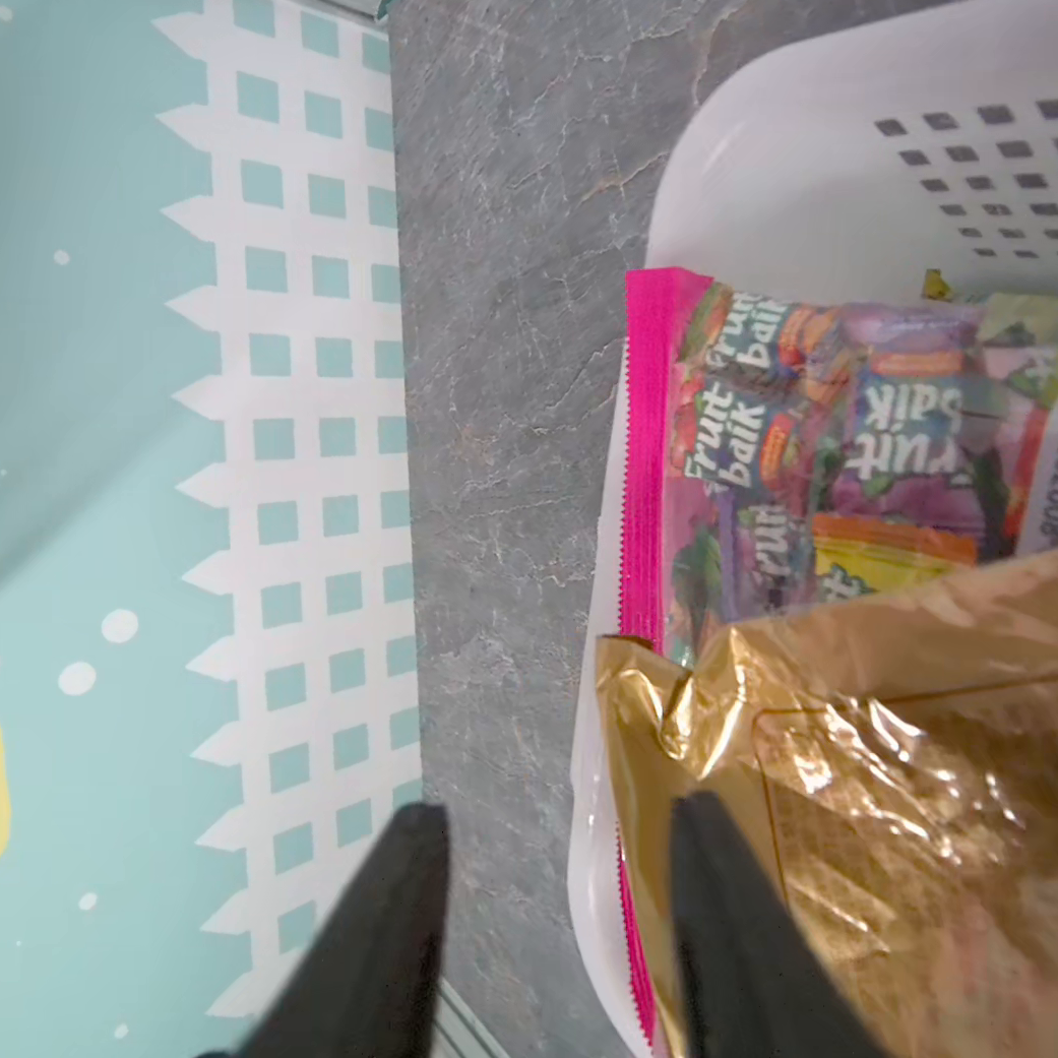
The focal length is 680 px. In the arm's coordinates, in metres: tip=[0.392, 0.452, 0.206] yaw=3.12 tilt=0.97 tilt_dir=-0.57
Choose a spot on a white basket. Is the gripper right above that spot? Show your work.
White basket: at (813, 84)
Spot straight below the gripper: (726, 778)
Offset right in the picture ≈ -0.013 m, ignoring height (the point only appears right of the landing spot because of the viewpoint)
Offset up in the picture ≈ 0.131 m
Picture right, in the arm's axes = (cos(yaw), sin(yaw)) = (cos(3.12), sin(3.12)) = (-1.000, 0.022)
Picture up, in the arm's axes = (-sin(yaw), cos(yaw)) = (-0.022, -1.000)
Move = offset right × picture right + offset up × picture up = -0.013 × (-1.000, 0.022) + 0.131 × (-0.022, -1.000) = (0.010, -0.131) m
Goal = tip + move = (0.392, 0.452) + (0.010, -0.131) = (0.402, 0.321) m
Length of the move = √(0.010² + (-0.131)²) = 0.131 m
Lined up (within 0.02 m)? 0.131 ≥ 0.02, so no
